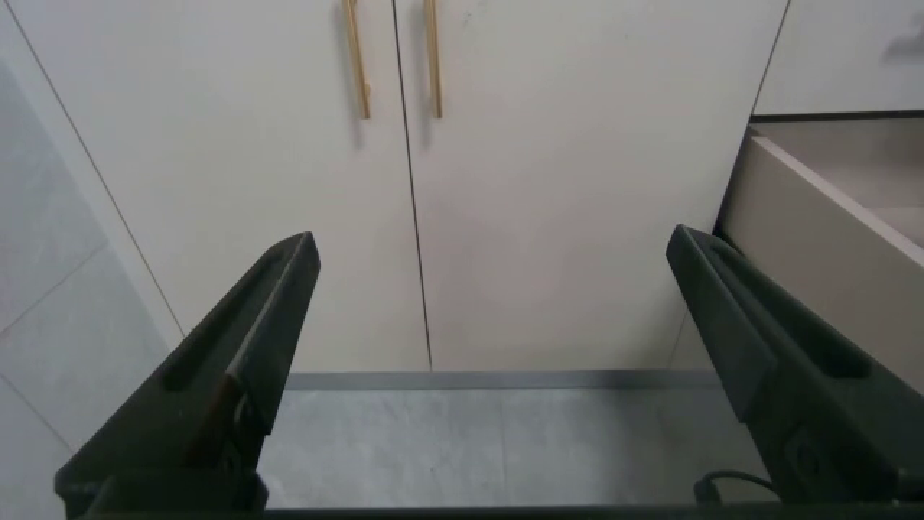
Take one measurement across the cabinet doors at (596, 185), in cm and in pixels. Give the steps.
Real size ≈ 41.3 cm
Opposite edges: (415, 185), (724, 185)
Size in pixels = 724 − 415 = 309 px
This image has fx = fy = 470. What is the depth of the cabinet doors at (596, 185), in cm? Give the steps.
Distance from the camera = focal length × real size / size in pixels = 470 × 41.3 / 309 = 62.8 cm
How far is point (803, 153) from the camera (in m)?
0.603
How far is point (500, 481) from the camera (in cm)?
80.2
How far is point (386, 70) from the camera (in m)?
0.533
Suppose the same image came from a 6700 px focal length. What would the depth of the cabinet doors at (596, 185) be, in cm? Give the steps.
Distance from the camera = focal length × real size / size in pixels = 6700 × 41.3 / 309 = 895.5 cm
